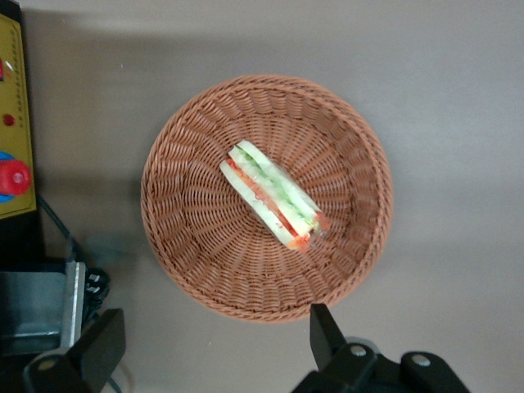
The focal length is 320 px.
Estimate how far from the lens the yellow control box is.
Around 38.4 centimeters
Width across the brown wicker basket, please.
Around 29.0 centimeters
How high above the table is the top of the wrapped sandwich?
Around 13.4 centimeters
